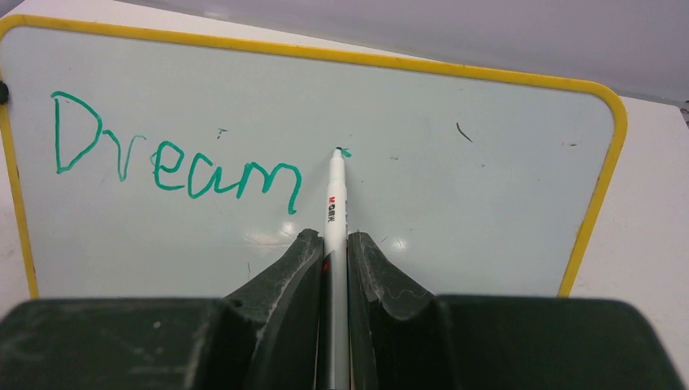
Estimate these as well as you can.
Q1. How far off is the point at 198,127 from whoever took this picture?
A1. 7.9 inches

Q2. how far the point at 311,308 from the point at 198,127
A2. 5.9 inches

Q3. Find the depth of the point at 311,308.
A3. 3.5 inches

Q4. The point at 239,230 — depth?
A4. 8.6 inches

